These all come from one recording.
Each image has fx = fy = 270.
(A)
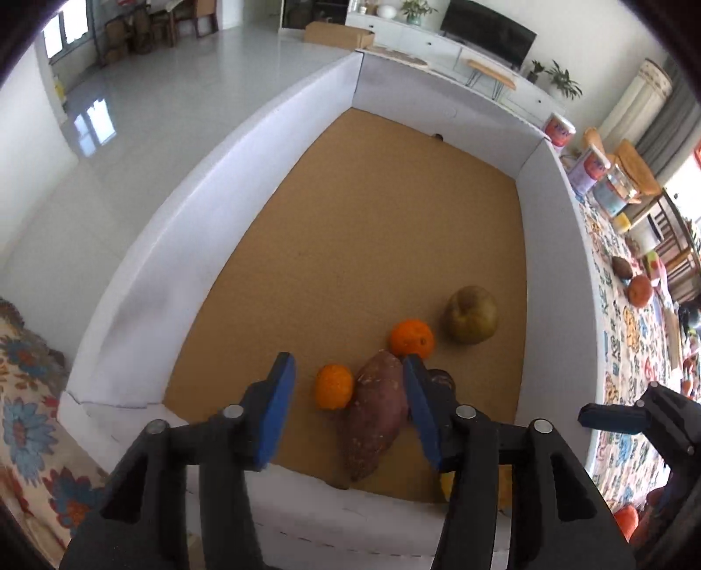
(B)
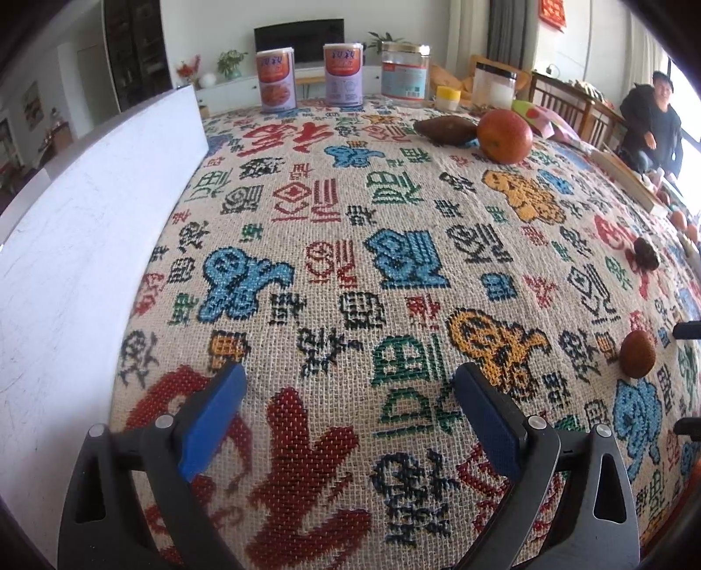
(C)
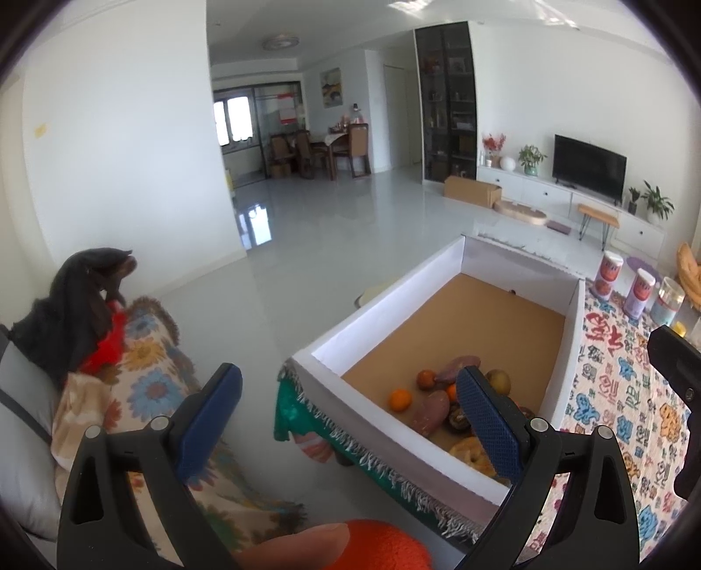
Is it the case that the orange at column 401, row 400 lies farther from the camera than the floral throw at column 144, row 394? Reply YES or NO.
NO.
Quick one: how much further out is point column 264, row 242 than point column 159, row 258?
Close to 0.679 m.
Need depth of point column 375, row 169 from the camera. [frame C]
4.271 m.
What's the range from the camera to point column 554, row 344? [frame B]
0.118 m or so.
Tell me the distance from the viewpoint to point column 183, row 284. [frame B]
That's 0.150 m.
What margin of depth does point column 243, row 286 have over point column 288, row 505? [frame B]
Estimated 0.068 m.
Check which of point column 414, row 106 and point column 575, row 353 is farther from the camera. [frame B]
The more distant is point column 414, row 106.
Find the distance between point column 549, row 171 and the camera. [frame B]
Roughly 0.260 m from the viewpoint.
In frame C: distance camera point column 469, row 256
I'd estimate 0.592 m.
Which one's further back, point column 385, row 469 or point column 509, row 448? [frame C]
I'd go with point column 385, row 469.
